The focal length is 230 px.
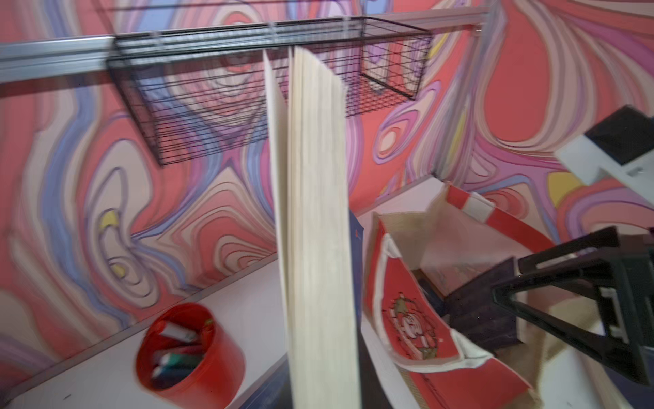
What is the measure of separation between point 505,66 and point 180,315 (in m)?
0.89

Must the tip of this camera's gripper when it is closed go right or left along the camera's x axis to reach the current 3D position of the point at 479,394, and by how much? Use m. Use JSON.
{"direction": "right", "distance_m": 0.171}

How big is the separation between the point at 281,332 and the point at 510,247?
43.9 cm

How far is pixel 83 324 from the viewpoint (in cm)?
43.5

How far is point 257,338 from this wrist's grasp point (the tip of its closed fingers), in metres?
0.44

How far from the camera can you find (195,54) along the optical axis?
310mm

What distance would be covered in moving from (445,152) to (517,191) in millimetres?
247

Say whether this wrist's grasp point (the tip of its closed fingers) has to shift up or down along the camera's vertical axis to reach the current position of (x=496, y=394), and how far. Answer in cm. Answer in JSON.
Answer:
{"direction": "down", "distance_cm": 13.6}

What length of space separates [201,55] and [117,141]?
178 mm

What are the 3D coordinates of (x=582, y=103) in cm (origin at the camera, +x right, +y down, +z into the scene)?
(56.1, -20.2, 50.4)

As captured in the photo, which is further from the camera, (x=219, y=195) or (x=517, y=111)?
(x=517, y=111)

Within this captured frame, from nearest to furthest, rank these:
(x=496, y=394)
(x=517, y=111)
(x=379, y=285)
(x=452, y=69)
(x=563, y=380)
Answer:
(x=496, y=394) → (x=379, y=285) → (x=563, y=380) → (x=517, y=111) → (x=452, y=69)

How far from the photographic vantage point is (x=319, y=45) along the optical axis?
425 millimetres

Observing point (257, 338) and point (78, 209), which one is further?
point (257, 338)

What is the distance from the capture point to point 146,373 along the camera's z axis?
1.000 ft

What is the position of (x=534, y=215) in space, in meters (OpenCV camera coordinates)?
(0.598, 0.040, 0.662)

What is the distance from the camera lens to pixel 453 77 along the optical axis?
674mm

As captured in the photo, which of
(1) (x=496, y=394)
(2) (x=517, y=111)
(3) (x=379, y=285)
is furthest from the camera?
(2) (x=517, y=111)

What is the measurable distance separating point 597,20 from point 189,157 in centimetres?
82.2

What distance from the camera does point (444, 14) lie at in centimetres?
50.0

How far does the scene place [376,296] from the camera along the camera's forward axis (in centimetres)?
36.3

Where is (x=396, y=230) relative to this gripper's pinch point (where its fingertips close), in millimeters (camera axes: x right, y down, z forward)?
(114, -4, 287)

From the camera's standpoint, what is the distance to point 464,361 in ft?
0.76

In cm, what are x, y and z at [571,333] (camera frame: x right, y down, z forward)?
(16.2, 8.3, 15.2)

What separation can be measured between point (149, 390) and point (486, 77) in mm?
931

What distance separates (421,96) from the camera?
651 mm

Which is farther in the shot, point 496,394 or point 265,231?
point 265,231
